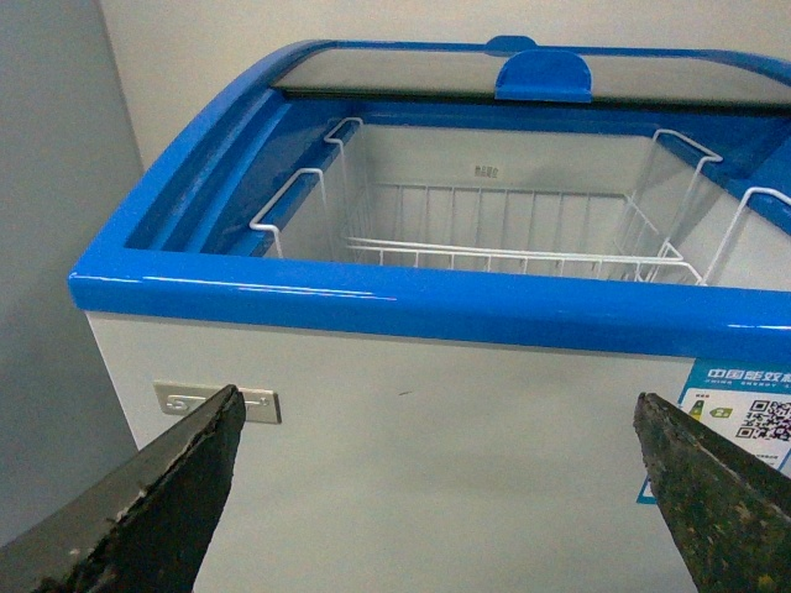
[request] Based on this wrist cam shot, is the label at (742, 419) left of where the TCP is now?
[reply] No
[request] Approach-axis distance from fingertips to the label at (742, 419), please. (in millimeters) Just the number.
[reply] 103
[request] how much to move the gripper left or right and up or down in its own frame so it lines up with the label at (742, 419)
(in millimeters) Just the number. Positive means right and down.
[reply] [163, 101]
